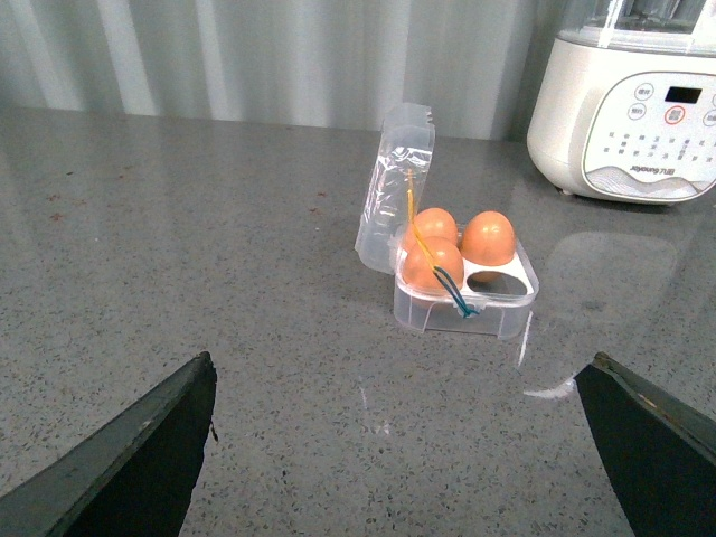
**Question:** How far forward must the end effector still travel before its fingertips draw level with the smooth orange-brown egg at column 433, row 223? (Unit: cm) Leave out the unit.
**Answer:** 22.8

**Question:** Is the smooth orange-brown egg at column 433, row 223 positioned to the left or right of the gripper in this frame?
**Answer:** right

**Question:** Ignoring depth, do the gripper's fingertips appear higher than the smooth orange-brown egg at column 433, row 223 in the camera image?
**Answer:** no

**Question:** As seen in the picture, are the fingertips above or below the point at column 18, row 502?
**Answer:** above

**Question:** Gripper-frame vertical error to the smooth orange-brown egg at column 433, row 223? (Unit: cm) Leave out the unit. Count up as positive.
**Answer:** -6.2

